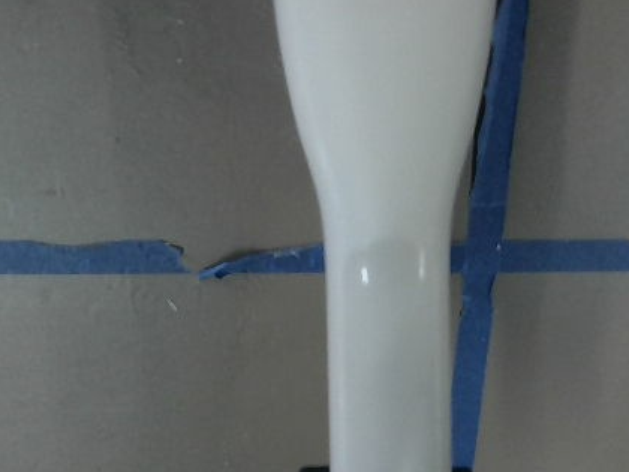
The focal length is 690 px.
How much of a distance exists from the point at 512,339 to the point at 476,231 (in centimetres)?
3.8

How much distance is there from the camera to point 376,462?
0.120 m

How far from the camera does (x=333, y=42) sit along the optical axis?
111 mm

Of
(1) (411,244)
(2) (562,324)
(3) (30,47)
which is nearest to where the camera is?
(1) (411,244)

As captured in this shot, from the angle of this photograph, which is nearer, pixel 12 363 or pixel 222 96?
pixel 222 96

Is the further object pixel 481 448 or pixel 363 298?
pixel 481 448

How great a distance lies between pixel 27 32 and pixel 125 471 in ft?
0.439

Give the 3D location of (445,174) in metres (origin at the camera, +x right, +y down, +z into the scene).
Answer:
(0.022, -0.010, 0.117)

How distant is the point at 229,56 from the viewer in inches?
6.75

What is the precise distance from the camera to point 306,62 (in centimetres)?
11.4

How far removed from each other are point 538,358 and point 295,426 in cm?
7.7

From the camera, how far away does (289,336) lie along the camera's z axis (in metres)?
0.202

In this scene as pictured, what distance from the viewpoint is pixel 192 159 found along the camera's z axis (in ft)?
0.595

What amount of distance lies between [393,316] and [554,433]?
0.425 feet

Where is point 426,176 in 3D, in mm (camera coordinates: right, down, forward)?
(19, -10, 115)

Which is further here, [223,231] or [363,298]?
[223,231]

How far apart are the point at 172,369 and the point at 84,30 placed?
97 millimetres

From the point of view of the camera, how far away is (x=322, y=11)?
0.363ft

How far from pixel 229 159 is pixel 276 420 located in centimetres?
8.4

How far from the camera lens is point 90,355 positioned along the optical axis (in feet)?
0.669

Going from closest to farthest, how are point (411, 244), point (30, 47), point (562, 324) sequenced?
point (411, 244) → point (30, 47) → point (562, 324)

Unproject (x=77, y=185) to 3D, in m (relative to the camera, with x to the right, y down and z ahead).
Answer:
(-0.062, -0.013, 0.184)

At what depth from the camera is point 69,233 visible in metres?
0.189
